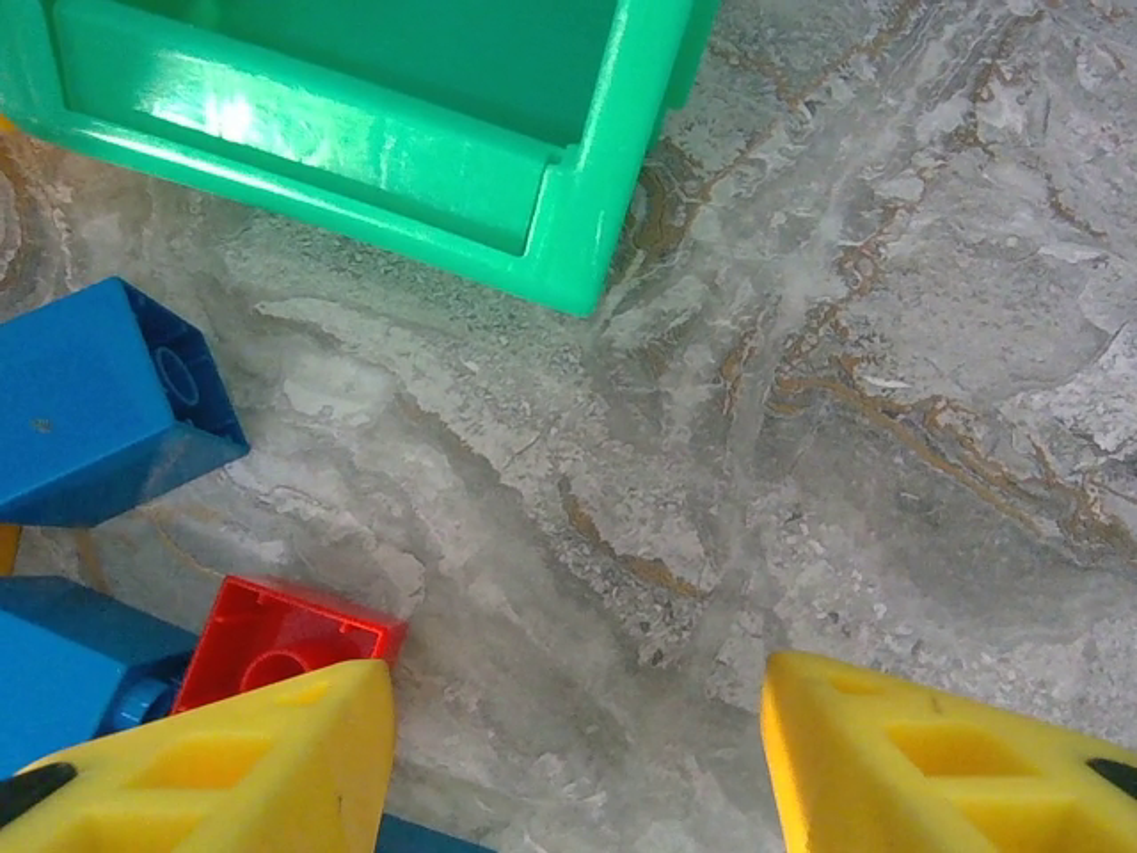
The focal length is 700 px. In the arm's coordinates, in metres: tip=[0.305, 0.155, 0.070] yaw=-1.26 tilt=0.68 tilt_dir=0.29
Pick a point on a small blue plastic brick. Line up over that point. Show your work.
Small blue plastic brick: pixel (397, 827)
Spot straight below the gripper: (573, 658)
Error right in the image ≈ -0.035 m
Error up in the image ≈ -0.032 m
Image right, in the arm's axes = (cos(yaw), sin(yaw)) = (cos(-1.26), sin(-1.26)) = (0.306, -0.952)
Image up, in the arm's axes = (-sin(yaw), cos(yaw)) = (0.952, 0.306)
Move = error right × image right + error up × image up = -0.035 × (0.306, -0.952) + (-0.032) × (0.952, 0.306) = (-0.041, 0.024) m
Target = tip + move = (0.305, 0.155) + (-0.041, 0.024) = (0.264, 0.179) m
Distance to move = √((-0.041)² + 0.024²) = 0.048 m
Already lined up (within 0.02 m)? 0.048 ≥ 0.02, so no
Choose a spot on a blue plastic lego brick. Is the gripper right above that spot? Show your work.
Blue plastic lego brick: pixel (116, 409)
Spot straight below the gripper: (573, 658)
Error right in the image ≈ -0.081 m
Error up in the image ≈ 0.046 m
Image right, in the arm's axes = (cos(yaw), sin(yaw)) = (cos(-1.26), sin(-1.26)) = (0.306, -0.952)
Image up, in the arm's axes = (-sin(yaw), cos(yaw)) = (0.952, 0.306)
Move = error right × image right + error up × image up = -0.081 × (0.306, -0.952) + 0.046 × (0.952, 0.306) = (0.019, 0.091) m
Target = tip + move = (0.305, 0.155) + (0.019, 0.091) = (0.324, 0.246) m
Distance to move = √(0.019² + 0.091²) = 0.093 m
Lined up (within 0.02 m)? 0.093 ≥ 0.02, so no
